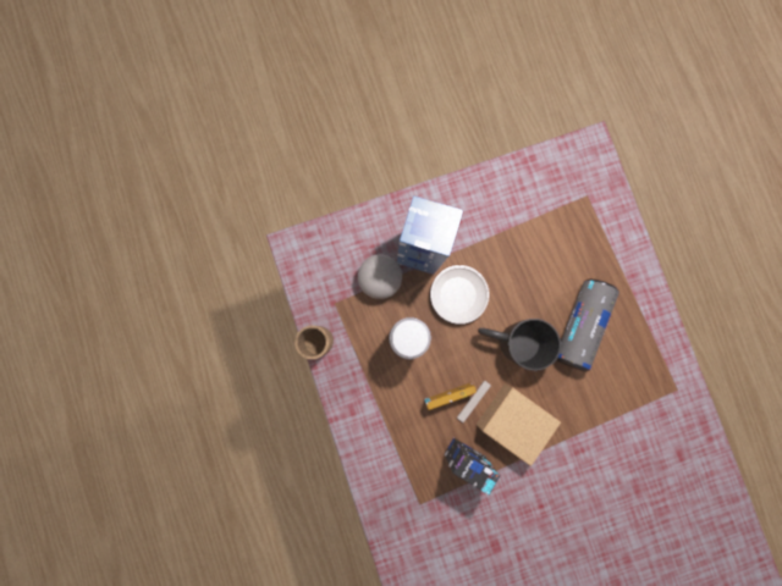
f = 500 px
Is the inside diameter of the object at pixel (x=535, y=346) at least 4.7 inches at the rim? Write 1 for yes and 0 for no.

0

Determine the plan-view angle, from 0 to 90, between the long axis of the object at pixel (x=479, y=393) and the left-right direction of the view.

52°

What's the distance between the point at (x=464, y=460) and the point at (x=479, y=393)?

5.2 inches

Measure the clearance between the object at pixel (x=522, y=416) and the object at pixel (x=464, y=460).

1.3 inches

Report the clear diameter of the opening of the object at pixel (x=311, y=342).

1.6 inches

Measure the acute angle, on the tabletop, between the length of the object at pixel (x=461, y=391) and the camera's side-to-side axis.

19°

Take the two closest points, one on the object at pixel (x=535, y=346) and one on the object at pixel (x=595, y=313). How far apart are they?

0.7 inches

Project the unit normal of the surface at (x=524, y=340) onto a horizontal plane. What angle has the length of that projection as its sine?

0°

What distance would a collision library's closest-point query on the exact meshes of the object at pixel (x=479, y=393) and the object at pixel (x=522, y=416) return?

0.7 inches

